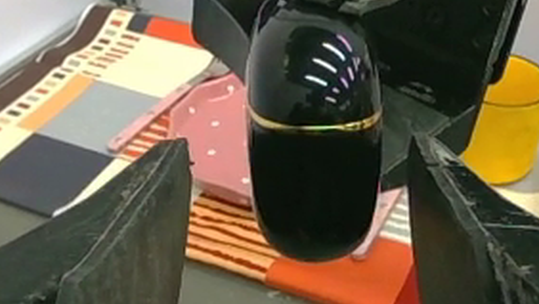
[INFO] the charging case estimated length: 0.042 m
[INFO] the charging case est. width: 0.022 m
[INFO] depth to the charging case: 0.118 m
